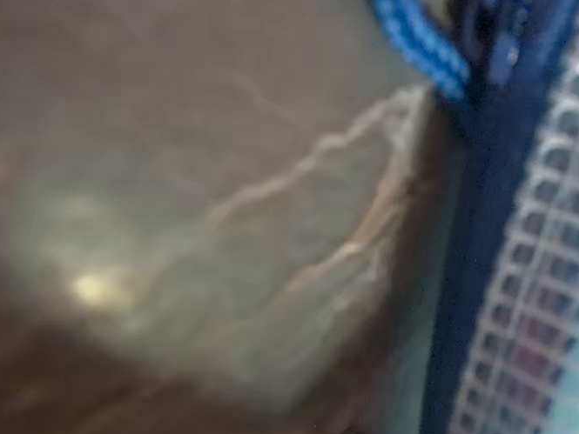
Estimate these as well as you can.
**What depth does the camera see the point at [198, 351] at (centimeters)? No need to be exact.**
5 cm

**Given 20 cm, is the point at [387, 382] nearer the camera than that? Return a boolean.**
true

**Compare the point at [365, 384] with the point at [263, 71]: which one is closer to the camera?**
the point at [263, 71]

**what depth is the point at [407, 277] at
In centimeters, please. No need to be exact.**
6 cm

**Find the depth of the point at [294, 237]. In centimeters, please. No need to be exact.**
5 cm

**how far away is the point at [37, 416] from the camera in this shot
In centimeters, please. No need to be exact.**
4 cm

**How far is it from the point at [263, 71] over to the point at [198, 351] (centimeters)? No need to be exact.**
2 cm

